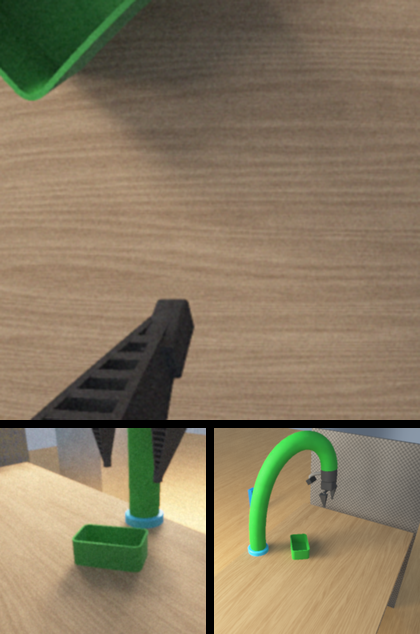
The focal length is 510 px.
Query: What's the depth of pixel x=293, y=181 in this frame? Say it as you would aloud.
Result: Twelve inches.
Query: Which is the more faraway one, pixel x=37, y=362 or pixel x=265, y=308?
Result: Pixel x=37, y=362.
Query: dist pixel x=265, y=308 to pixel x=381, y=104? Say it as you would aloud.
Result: Seven inches.
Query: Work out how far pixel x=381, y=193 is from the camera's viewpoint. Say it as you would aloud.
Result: Twelve inches.
